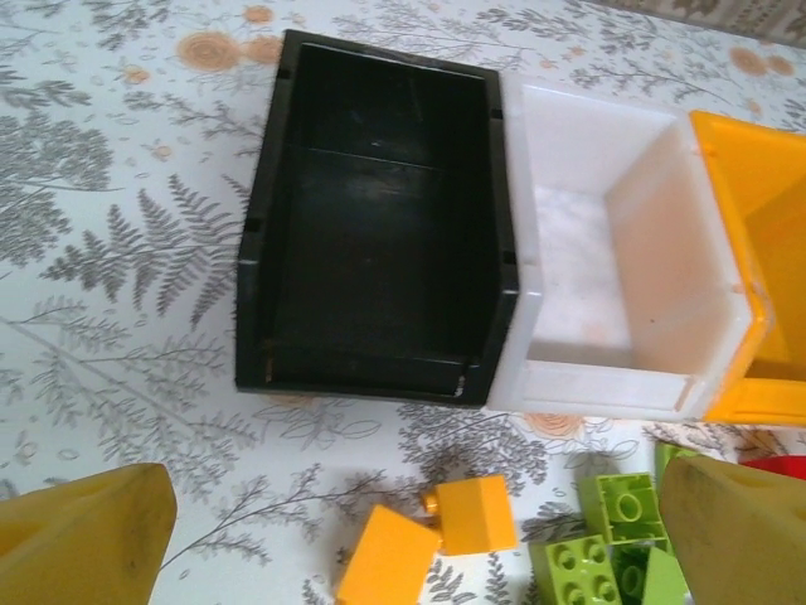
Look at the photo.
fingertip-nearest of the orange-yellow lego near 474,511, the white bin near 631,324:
the orange-yellow lego
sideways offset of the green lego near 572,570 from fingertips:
right: 3 in
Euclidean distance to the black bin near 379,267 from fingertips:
8 in
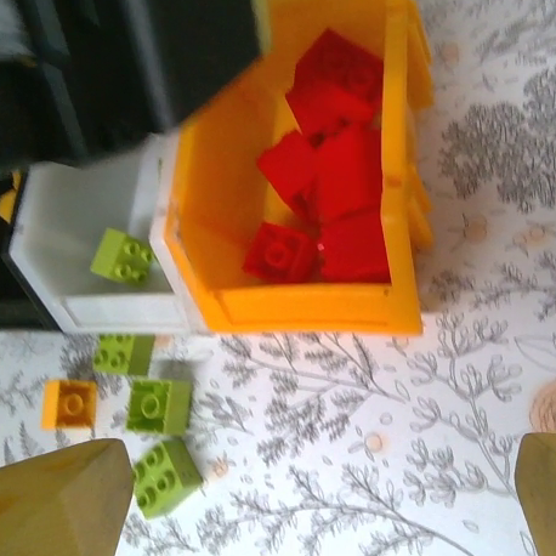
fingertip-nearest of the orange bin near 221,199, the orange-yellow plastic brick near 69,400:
the orange bin
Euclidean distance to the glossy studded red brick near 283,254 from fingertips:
7 in
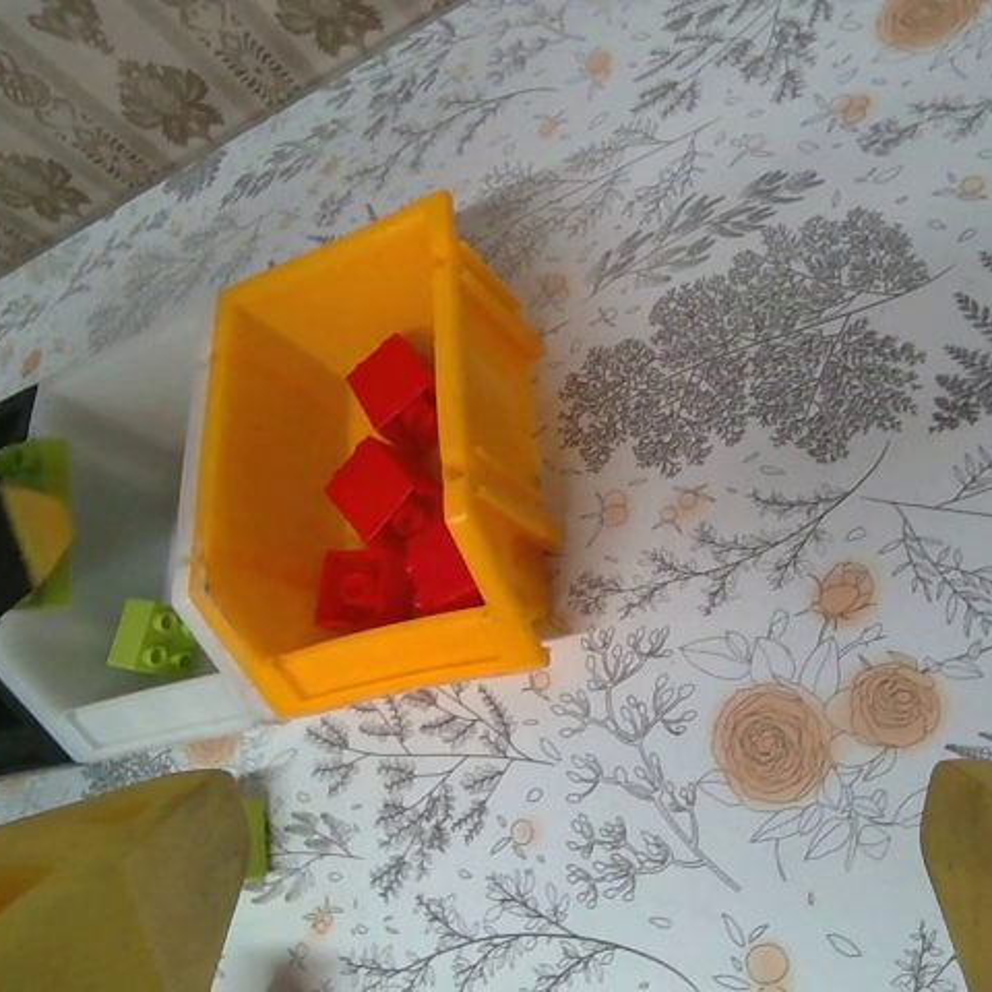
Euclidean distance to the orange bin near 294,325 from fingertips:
12 in
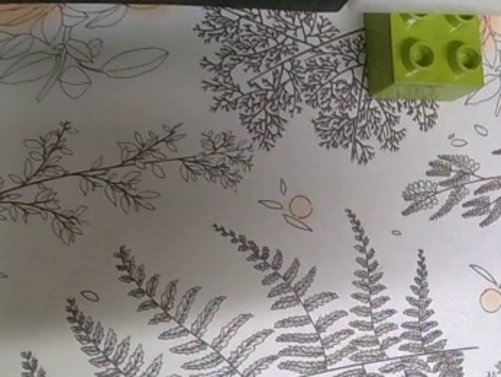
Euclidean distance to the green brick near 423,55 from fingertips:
4 in
